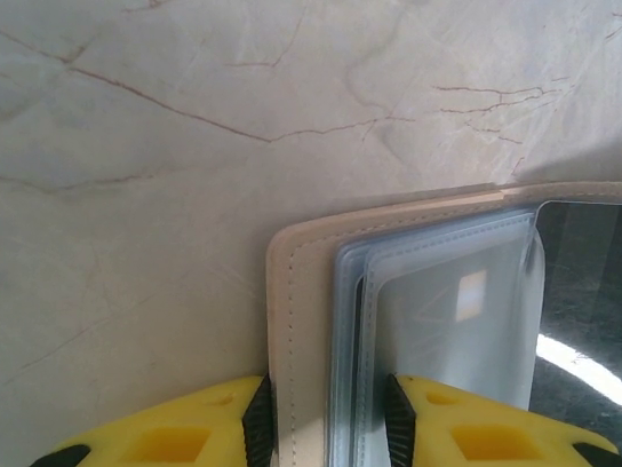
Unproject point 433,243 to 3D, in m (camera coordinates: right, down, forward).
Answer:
(0.025, 0.002, 0.090)

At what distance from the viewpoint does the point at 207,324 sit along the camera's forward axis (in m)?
0.082

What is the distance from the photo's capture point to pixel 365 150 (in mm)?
84

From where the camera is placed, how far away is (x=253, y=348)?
88mm

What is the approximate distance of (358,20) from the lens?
0.075m

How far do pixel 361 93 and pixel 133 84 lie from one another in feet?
0.125

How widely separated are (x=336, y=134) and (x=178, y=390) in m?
0.055

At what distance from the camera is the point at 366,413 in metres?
0.095

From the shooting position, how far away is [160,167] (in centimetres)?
6.9

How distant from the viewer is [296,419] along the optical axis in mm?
92

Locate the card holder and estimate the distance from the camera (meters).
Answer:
[298,330], 0.086 meters

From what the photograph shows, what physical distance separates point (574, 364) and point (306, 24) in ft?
0.364

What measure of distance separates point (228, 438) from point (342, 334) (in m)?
0.031

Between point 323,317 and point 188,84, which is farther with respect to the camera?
point 323,317

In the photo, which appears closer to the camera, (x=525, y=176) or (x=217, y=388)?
(x=217, y=388)

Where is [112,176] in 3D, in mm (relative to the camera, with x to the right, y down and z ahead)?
(-29, -8, 67)

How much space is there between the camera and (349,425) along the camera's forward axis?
0.096 m

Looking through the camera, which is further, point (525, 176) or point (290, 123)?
point (525, 176)
